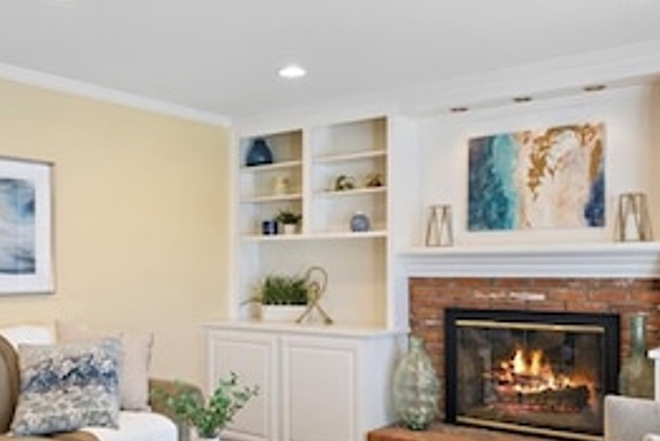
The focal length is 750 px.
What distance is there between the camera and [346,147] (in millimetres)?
5609

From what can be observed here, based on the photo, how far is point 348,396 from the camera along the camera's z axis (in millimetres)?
4772

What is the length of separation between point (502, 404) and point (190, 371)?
7.04 feet

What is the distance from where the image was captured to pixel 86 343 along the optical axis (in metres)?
3.81

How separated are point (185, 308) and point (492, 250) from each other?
2.14 m

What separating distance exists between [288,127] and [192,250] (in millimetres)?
1127

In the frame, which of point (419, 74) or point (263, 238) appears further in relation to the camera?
point (263, 238)

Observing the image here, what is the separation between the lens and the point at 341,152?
18.4 feet

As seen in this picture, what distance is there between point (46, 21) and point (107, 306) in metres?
1.95

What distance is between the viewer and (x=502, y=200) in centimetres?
492

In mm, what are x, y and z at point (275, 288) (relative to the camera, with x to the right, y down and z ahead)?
(-421, 509, 5525)

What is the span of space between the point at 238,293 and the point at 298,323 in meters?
0.61

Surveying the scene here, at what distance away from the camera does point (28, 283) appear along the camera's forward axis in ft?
13.8

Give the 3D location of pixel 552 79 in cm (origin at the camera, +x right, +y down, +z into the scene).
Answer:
(120, -76, 447)

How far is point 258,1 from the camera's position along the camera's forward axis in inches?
132

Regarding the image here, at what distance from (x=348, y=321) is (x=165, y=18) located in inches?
106

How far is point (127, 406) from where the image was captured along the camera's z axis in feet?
12.9

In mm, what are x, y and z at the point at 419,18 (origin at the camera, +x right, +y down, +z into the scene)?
(386, -918, 3662)

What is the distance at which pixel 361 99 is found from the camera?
204 inches
